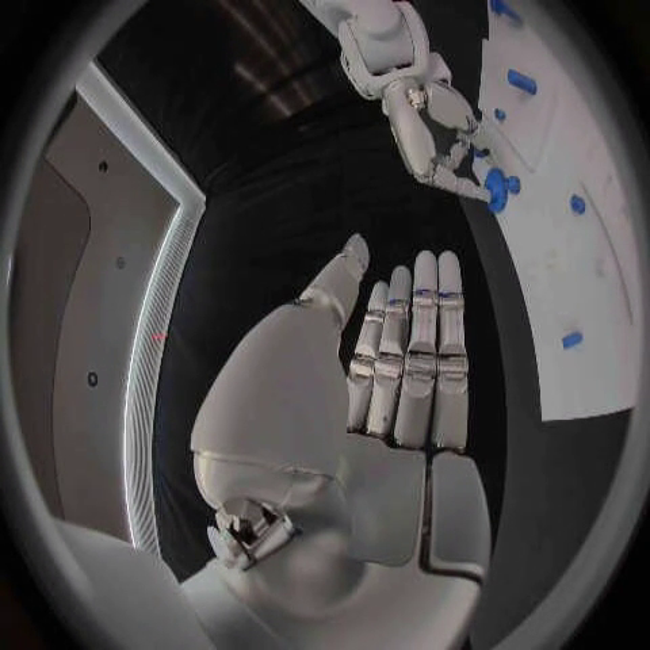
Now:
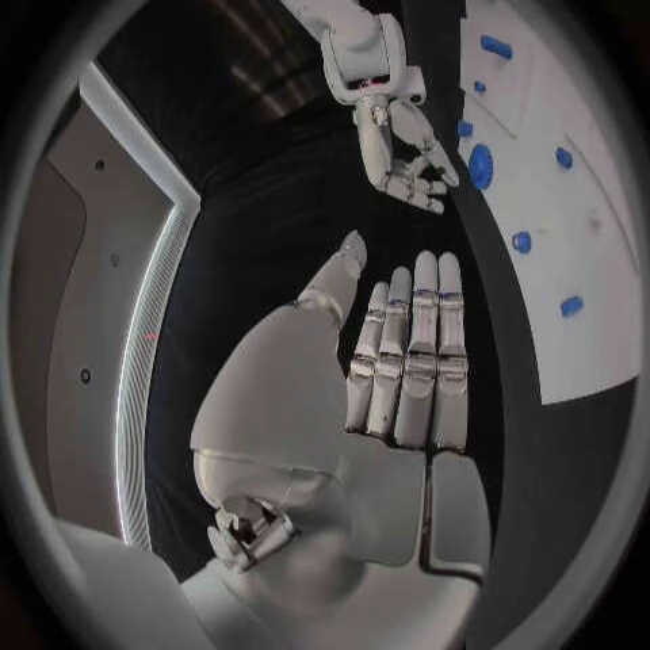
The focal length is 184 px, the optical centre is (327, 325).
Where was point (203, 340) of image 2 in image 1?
[211, 342]
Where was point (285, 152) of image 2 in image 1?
[291, 152]
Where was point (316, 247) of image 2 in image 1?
[325, 251]
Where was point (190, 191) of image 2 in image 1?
[194, 191]
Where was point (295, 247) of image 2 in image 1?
[304, 250]
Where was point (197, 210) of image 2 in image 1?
[202, 210]
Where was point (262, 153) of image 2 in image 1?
[267, 153]
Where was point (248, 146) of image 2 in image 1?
[253, 146]
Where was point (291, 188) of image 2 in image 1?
[299, 190]
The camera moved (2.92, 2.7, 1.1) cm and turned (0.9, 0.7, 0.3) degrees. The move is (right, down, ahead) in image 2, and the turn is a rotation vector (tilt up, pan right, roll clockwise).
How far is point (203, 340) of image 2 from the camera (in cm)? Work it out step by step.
Match in image 1: (211, 342)
Lens distortion: too large to triangulate
Depth ≈ 88.0 cm
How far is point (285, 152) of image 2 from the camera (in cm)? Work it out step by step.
Match in image 1: (291, 152)
Lens distortion: too large to triangulate
Depth ≈ 116.9 cm
